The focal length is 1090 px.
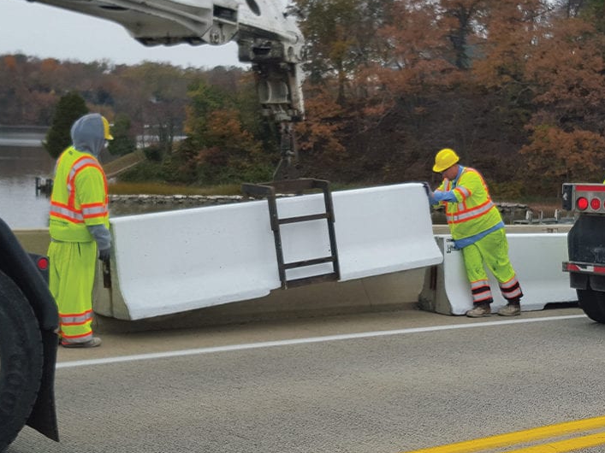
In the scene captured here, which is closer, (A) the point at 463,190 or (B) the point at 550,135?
(A) the point at 463,190

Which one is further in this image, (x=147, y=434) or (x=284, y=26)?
(x=284, y=26)

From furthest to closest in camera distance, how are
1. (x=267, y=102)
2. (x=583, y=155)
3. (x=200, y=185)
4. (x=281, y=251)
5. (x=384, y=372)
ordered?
(x=200, y=185) → (x=583, y=155) → (x=267, y=102) → (x=281, y=251) → (x=384, y=372)

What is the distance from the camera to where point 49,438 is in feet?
18.2

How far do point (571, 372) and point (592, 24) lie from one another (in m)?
37.4

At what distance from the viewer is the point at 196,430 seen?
20.7 ft

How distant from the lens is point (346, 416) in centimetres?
670

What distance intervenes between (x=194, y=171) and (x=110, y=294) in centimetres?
3741

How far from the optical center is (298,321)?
10.8 metres

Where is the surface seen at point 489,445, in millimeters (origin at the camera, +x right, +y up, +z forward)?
(1042, -1219, 6039)

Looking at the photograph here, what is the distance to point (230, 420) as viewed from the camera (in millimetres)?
6574

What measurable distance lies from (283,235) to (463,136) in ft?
117

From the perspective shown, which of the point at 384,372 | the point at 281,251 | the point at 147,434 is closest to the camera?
the point at 147,434

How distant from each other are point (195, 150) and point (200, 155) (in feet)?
2.10

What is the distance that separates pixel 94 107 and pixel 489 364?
24.8ft

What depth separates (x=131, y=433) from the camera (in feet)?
20.3

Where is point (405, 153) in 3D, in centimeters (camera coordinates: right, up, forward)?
(446, 318, 4696)

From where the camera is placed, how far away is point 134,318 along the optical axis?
30.8 ft

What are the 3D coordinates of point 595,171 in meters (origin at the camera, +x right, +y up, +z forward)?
(10.92, 2.06, 40.16)

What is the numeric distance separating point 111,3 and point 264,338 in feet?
10.5

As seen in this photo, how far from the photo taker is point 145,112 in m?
43.6

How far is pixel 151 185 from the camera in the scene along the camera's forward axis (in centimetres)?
4585
